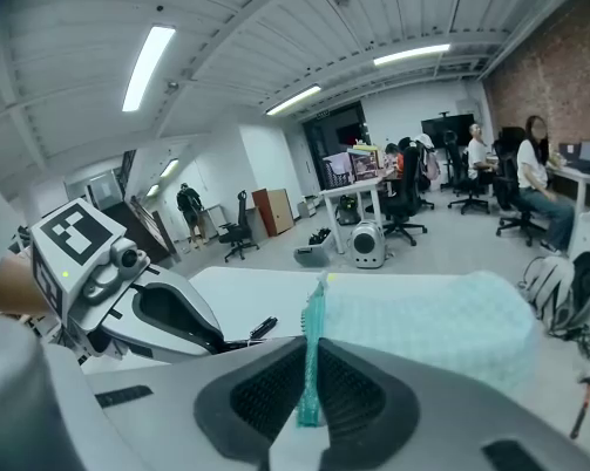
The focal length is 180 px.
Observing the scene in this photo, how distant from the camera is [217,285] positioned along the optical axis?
447 mm

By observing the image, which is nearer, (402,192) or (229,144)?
(402,192)

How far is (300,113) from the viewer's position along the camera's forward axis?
4327 millimetres

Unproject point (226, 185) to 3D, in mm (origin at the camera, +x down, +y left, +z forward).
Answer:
(-1165, 1576, 4004)

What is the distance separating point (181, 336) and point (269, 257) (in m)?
2.63

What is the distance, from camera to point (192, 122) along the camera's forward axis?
3.24m

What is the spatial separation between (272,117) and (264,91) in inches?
36.38

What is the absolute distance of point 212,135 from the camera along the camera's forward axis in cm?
365.8

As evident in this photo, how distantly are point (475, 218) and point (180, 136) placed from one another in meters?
5.34

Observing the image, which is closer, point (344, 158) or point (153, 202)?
point (344, 158)

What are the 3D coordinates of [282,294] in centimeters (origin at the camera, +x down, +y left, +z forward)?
(10.8, 2.5, 31.5)

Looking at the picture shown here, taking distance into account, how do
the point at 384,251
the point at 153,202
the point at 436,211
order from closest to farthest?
the point at 384,251 < the point at 436,211 < the point at 153,202

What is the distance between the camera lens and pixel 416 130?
10.734 feet

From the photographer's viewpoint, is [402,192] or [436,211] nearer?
[402,192]

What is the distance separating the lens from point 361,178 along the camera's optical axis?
1.79 m

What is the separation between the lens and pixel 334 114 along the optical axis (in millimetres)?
4316

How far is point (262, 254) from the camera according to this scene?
2929mm

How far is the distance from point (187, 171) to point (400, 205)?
17.509 feet

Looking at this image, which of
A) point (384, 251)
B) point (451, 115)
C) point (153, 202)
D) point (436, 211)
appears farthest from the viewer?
point (153, 202)

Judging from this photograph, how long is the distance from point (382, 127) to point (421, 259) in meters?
3.75

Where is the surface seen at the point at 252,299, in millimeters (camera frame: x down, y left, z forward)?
(123, 84, 330)

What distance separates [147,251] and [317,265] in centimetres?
526.0

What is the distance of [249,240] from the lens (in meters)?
3.68
